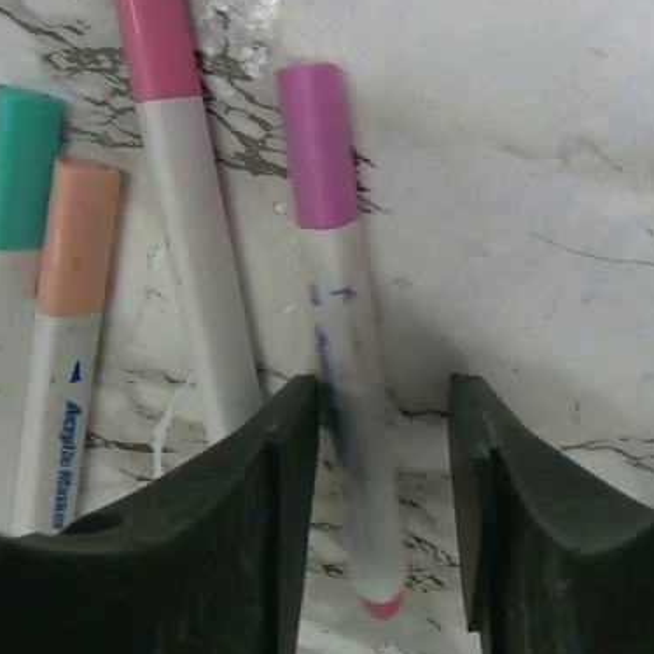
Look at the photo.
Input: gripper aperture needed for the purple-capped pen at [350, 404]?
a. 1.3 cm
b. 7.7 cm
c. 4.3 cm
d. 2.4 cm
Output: a. 1.3 cm
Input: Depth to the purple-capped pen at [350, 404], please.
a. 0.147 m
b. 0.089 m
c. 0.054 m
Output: a. 0.147 m
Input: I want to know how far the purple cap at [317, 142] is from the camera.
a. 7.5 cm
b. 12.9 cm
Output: b. 12.9 cm
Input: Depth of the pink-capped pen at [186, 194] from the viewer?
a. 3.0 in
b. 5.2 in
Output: b. 5.2 in
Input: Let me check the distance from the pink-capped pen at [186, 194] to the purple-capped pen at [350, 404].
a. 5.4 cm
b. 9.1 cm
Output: a. 5.4 cm
